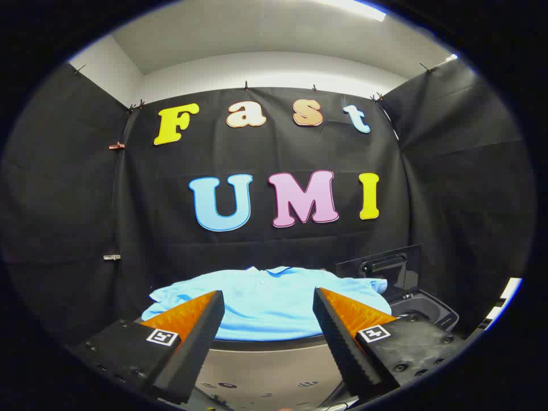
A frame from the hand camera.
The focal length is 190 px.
depth from camera for the spot at pixel column 230, row 327
I need it in mm. Format: JSON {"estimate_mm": 203}
What is the depth value of the spot at pixel column 382, row 111? I need it in mm. Format: JSON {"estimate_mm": 1122}
How much farther from the viewer is the spot at pixel column 310, row 254 than the spot at pixel column 354, row 303? I need it in mm. Format: JSON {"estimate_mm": 824}
What's the z-distance of the spot at pixel column 356, row 225 from the camera? I need it in mm. Format: JSON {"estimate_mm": 979}
Is the spot at pixel column 264, row 144 at less than 430 mm from the camera? Format: JSON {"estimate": false}
In this picture, how far from the camera is the spot at pixel column 374, row 204? I need it in mm. Format: JSON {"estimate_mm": 1008}
